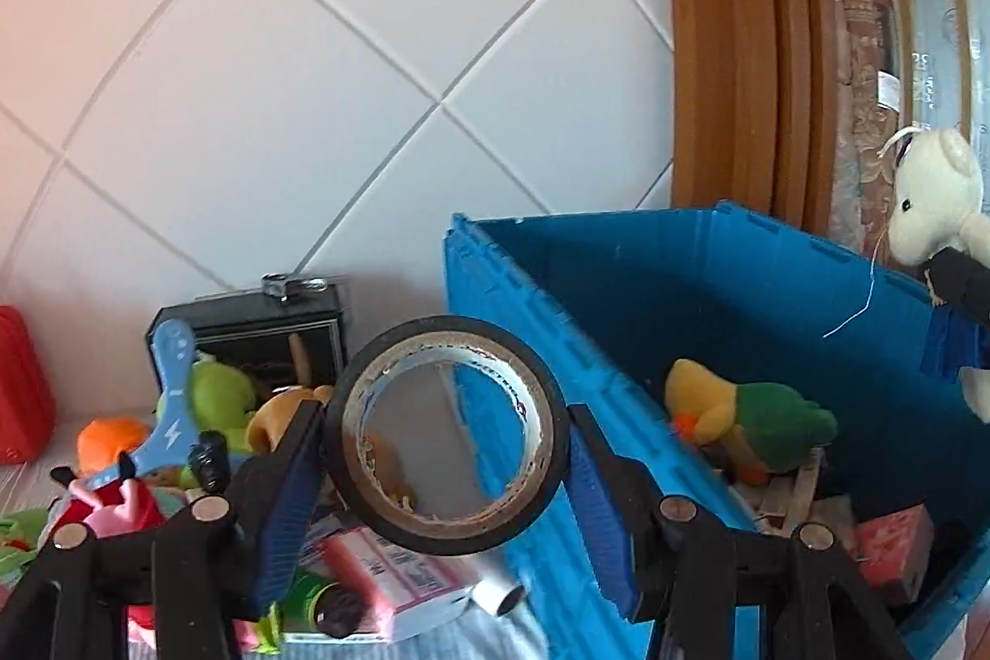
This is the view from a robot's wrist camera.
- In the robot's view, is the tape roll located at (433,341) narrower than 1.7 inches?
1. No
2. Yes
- 1
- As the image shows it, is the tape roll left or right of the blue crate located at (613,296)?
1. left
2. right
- 1
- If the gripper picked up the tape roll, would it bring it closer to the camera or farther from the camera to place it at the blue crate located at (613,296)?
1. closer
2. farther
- 2
